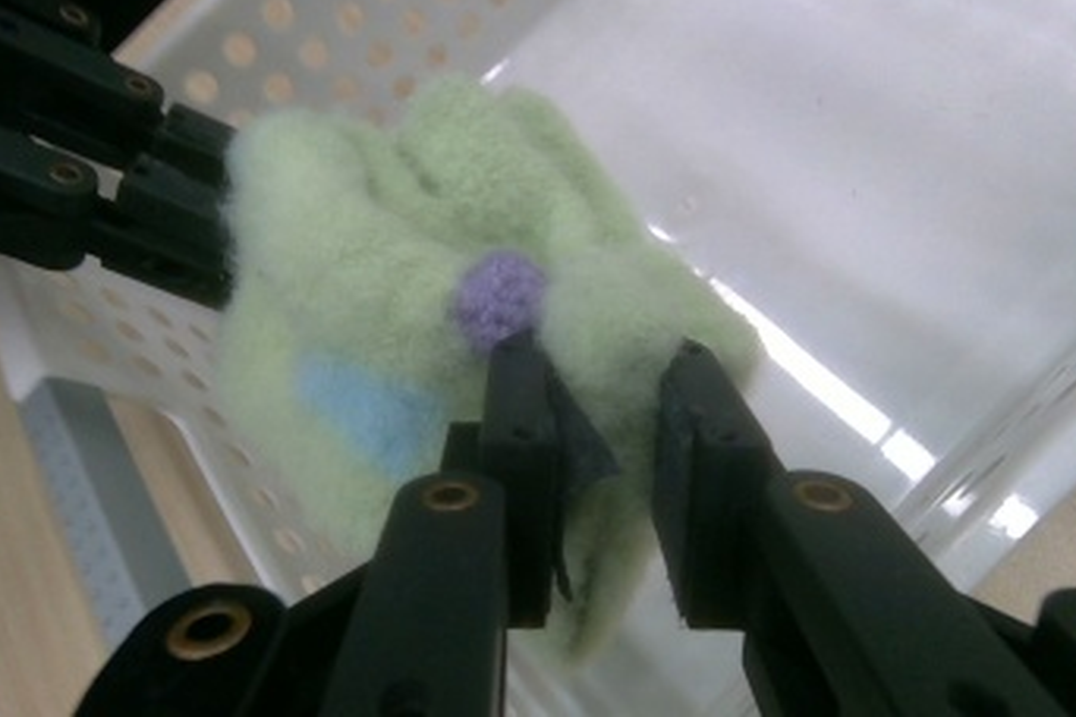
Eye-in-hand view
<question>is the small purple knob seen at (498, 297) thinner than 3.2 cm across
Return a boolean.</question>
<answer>true</answer>
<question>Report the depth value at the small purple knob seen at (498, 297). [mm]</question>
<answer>95</answer>
